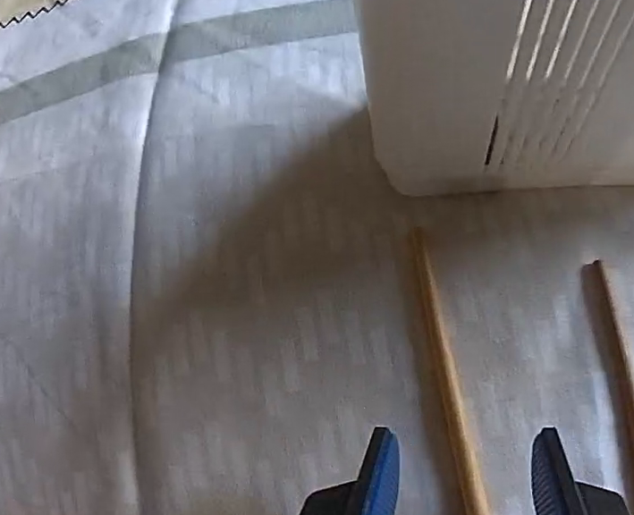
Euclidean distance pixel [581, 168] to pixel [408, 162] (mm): 53
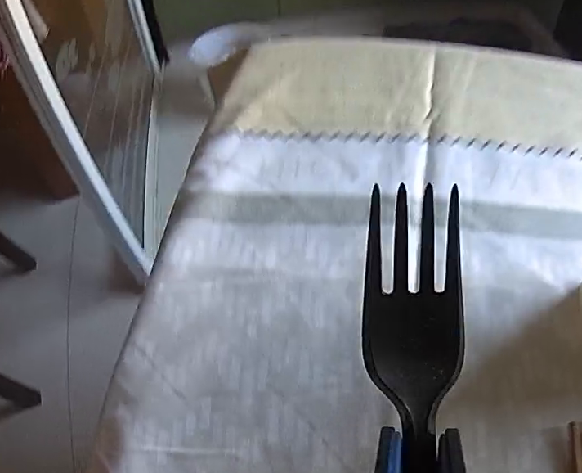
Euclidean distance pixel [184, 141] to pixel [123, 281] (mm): 462
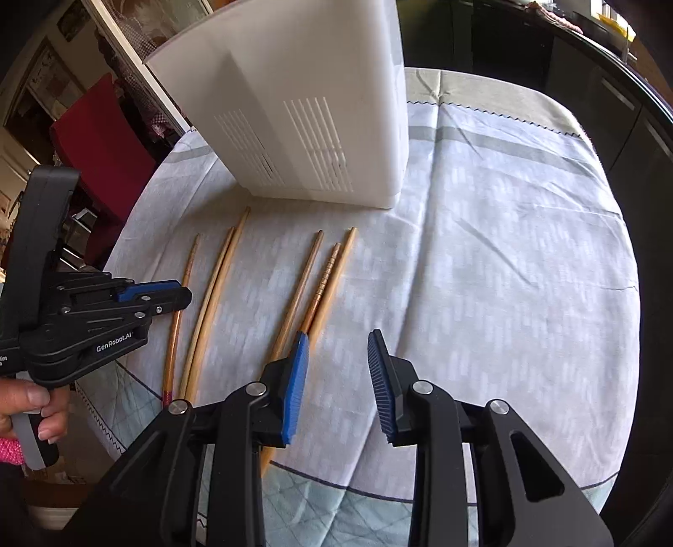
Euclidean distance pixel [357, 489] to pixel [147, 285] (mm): 206
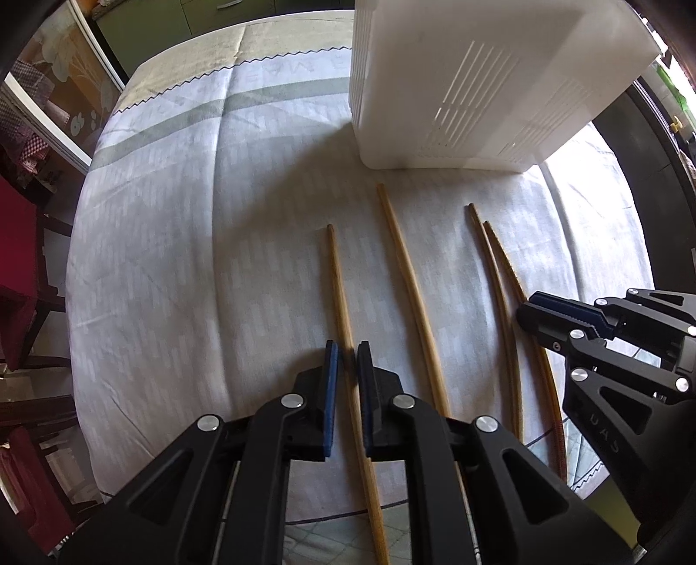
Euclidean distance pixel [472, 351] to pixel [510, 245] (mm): 72
